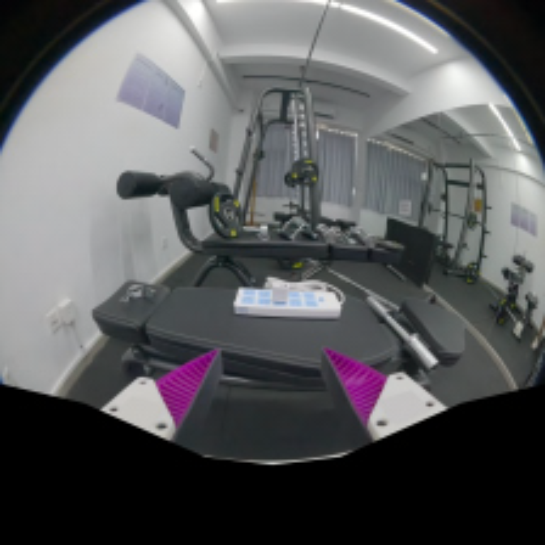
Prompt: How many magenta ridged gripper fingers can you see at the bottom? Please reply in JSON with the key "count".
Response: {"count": 2}

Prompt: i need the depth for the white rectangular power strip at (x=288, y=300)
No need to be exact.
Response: 598 mm

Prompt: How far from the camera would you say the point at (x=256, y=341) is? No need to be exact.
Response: 467 mm

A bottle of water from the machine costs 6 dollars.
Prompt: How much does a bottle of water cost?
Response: A bottle of water costs 6 dollars.

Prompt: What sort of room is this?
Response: A small indoor gym

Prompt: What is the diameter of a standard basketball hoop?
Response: 18 inches (about 46 cm)

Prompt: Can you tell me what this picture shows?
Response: A gripper with two magenta-lined fingers faces a black padded bench with a white power strip on it, in a gym with weight equipment and a large mirror.

